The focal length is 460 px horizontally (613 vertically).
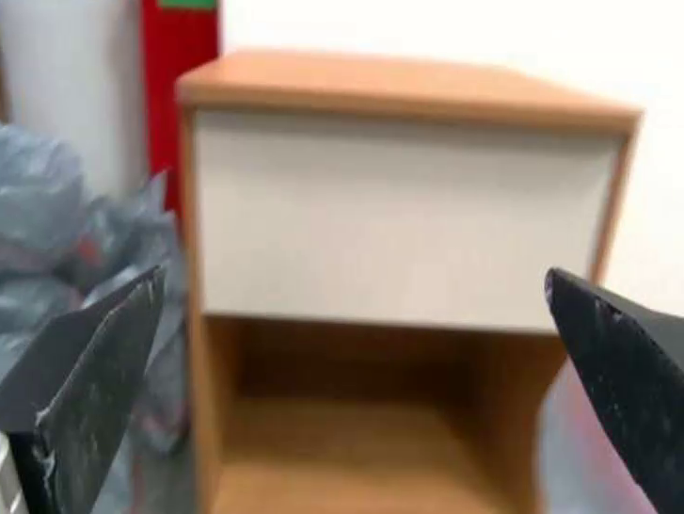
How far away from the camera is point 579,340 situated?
0.11 m

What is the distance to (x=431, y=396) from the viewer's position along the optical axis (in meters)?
0.73

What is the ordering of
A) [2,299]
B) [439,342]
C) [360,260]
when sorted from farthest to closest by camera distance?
1. [439,342]
2. [2,299]
3. [360,260]

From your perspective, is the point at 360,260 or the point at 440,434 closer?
the point at 360,260

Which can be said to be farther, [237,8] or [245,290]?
[237,8]

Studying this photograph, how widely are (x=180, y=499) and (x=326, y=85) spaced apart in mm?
486

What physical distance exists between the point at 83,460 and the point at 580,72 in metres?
0.80

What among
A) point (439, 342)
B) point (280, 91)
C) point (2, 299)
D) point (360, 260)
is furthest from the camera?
point (439, 342)

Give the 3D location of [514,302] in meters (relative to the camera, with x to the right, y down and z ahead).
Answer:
(0.163, 0.033, 0.446)

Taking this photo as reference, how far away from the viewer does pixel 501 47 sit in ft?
2.33

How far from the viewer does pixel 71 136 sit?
0.93 meters

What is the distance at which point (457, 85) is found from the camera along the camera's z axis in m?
0.44

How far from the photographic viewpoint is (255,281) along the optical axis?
422 mm

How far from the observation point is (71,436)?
7.4 cm

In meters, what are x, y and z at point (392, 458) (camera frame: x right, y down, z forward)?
(0.069, 0.206, 0.627)

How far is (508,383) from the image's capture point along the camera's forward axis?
61.6 centimetres

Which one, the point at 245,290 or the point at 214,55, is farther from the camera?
the point at 214,55

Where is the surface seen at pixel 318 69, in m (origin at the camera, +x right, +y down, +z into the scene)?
(-0.026, -0.152, 0.500)

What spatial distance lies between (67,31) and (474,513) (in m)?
0.96

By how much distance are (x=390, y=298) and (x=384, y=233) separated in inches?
2.01

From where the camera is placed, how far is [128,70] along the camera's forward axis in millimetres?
924

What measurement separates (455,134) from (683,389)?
322 millimetres
